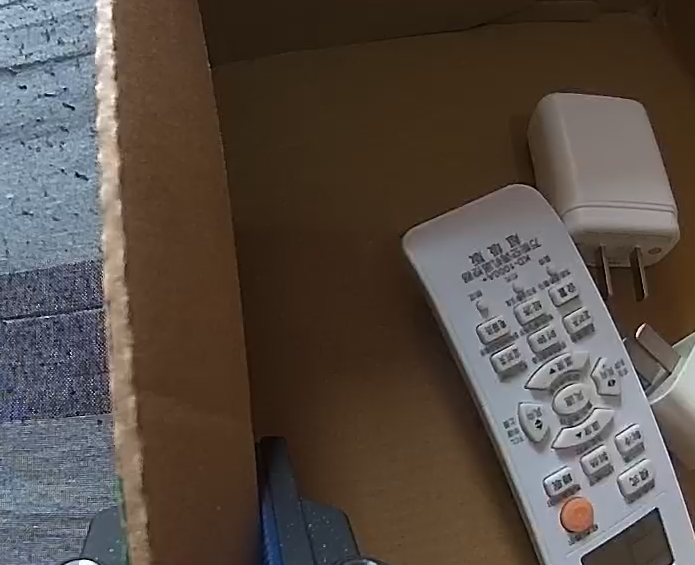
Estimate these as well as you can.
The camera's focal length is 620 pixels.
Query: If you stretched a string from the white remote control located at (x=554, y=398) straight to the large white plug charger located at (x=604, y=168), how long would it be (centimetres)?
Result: ~7.0 centimetres
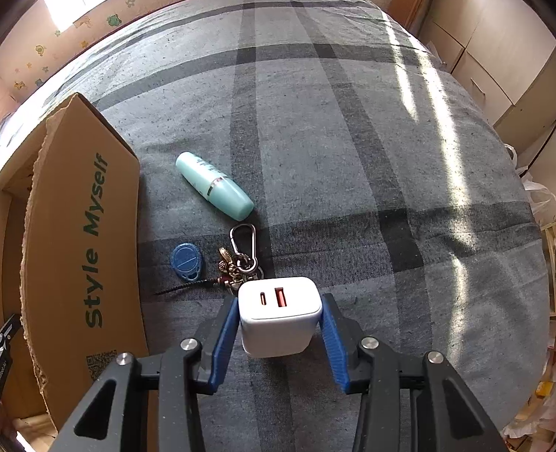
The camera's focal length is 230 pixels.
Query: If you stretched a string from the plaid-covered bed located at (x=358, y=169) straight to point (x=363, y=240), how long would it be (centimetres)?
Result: ~6.4 centimetres
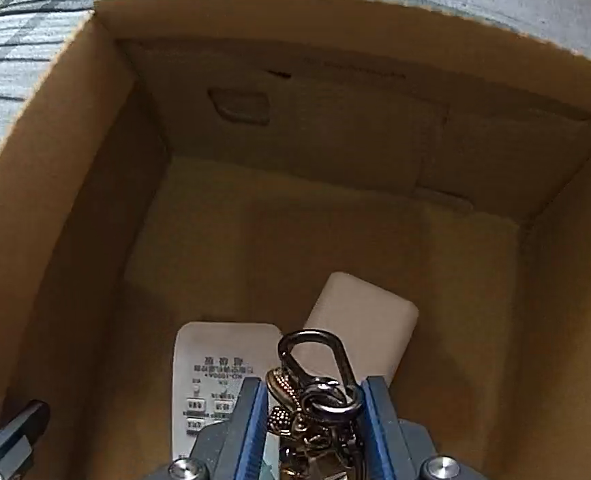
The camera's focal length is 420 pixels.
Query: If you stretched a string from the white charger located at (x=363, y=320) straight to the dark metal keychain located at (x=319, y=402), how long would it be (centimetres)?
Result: ~5.8 centimetres
